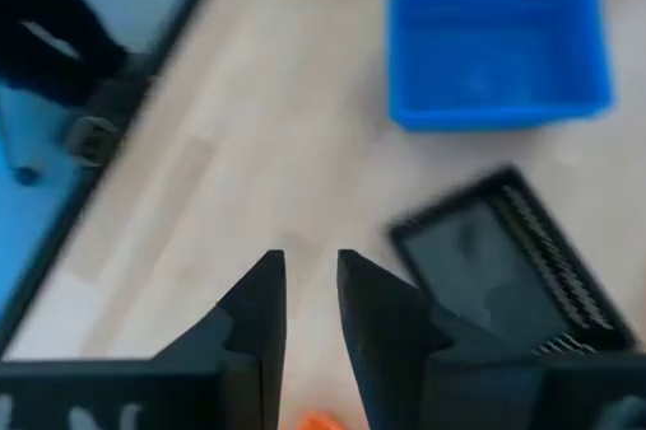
Is the blue basket at pixel 498,57 to the gripper's left or to its right?
Right.
Camera-to-blue basket at pixel 498,57 range? (in millimetres) No need to be exact. Don't use digits.
Three hundred seventy-eight millimetres.
If I want the jaws centered on the blue basket at pixel 498,57 vertically in the wrist view, how far up or down do I go? (in millimetres) No need to be exact. Don't use digits.
Forty-eight millimetres up.
